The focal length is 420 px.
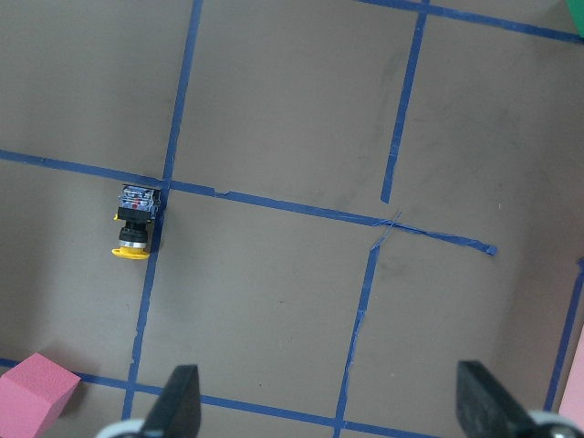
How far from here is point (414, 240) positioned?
0.47 metres

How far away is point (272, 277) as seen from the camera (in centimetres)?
47.5

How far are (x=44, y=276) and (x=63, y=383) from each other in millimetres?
120

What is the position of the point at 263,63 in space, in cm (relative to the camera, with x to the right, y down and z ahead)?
(-3.3, -17.2, 46.3)

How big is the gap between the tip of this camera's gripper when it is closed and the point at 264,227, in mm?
319

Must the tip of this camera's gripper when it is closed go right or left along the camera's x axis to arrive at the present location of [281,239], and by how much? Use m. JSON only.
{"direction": "left", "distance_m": 0.025}

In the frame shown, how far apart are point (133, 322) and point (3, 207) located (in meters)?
0.20

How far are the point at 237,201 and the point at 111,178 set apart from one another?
142 mm

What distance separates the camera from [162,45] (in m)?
0.46

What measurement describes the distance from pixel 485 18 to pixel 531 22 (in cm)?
5.1

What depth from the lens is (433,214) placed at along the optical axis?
0.47 m

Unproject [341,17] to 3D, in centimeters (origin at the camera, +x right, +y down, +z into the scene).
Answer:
(5.3, -22.1, 46.0)

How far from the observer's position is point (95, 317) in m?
0.48

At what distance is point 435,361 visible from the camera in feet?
1.57

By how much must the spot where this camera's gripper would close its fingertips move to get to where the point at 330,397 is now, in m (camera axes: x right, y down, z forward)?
(0.030, 0.143, 0.321)

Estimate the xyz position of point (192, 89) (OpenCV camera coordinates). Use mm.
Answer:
(-111, -144, 465)

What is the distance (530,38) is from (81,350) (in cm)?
60.9

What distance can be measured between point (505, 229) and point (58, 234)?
1.636 ft

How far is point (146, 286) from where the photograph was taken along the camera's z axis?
47.7 centimetres

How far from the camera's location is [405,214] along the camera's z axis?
472 millimetres

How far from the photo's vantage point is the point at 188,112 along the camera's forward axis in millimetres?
467

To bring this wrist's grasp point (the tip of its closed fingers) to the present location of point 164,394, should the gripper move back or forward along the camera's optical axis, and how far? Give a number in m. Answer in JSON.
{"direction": "back", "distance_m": 0.036}
